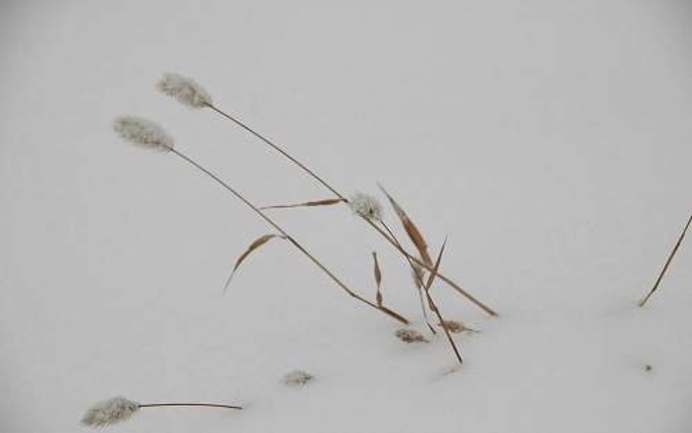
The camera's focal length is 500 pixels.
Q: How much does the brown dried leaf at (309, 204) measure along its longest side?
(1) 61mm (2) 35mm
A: (1) 61mm
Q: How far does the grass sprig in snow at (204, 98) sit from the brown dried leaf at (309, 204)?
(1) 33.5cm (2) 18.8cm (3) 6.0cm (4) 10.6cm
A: (4) 10.6cm
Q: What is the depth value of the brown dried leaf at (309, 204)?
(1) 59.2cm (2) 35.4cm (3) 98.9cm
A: (2) 35.4cm
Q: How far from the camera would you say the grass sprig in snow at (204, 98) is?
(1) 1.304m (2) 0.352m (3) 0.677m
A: (2) 0.352m
